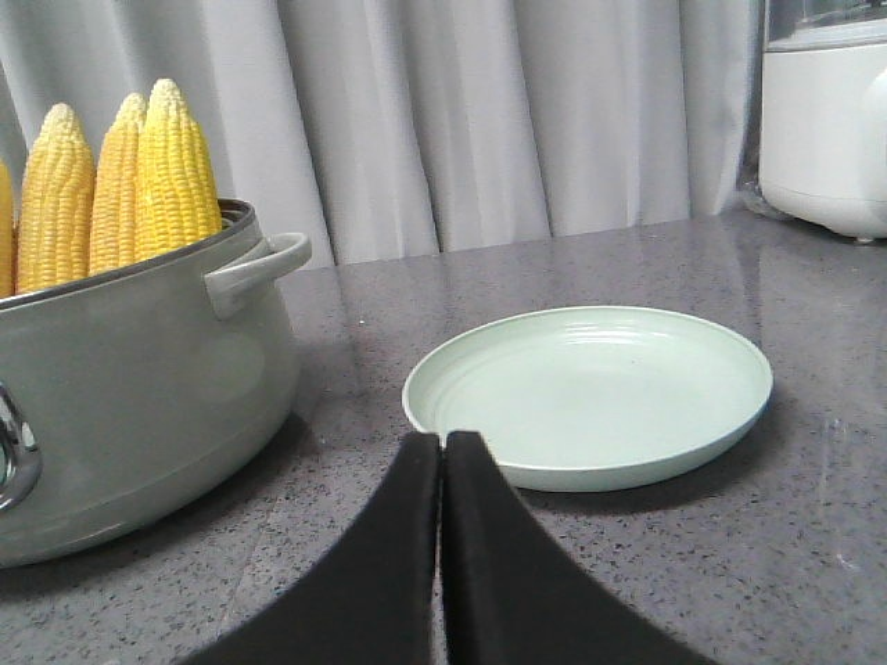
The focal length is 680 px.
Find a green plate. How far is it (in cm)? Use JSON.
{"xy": [596, 389], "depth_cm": 40.7}
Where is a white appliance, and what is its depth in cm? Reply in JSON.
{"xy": [823, 112], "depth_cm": 57.6}
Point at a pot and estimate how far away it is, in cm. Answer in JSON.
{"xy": [124, 374], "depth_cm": 30.7}
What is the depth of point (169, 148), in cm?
40.9
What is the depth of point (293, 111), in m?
0.732
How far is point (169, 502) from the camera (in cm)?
33.3
